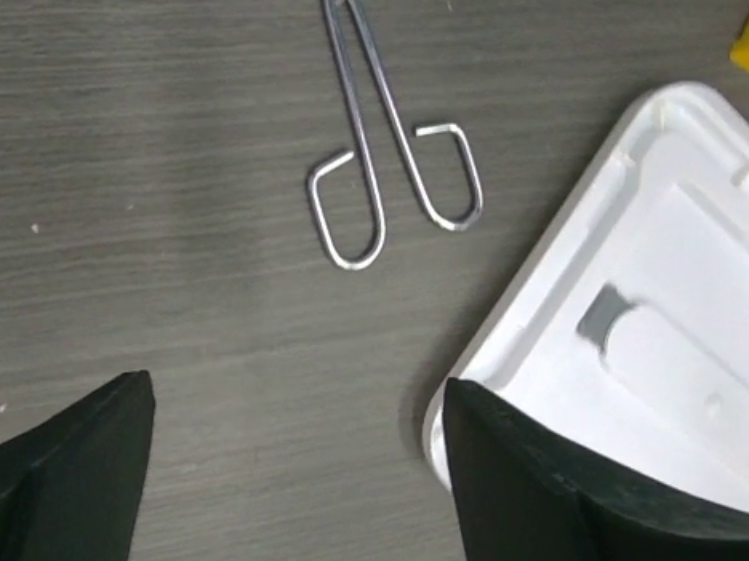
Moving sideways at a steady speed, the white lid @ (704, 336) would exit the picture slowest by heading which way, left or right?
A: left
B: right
A
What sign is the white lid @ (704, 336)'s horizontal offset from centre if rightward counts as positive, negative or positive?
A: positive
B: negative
A
